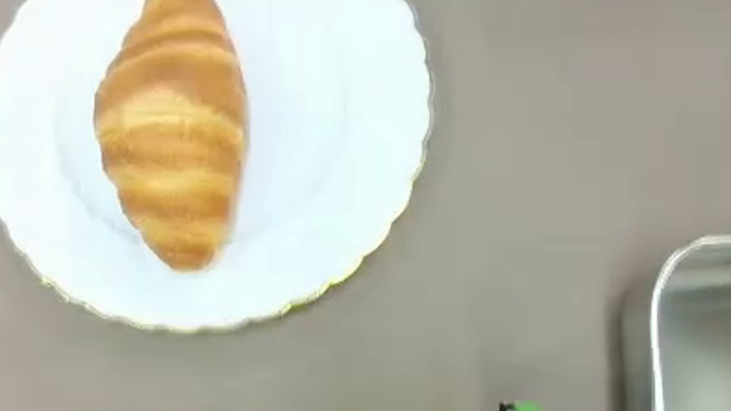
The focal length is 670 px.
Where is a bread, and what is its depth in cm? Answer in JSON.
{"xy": [171, 99], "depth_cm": 27.1}
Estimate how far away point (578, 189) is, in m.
0.293
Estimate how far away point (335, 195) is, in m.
0.296
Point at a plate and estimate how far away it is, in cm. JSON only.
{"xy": [322, 26], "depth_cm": 31.6}
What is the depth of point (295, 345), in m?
0.295
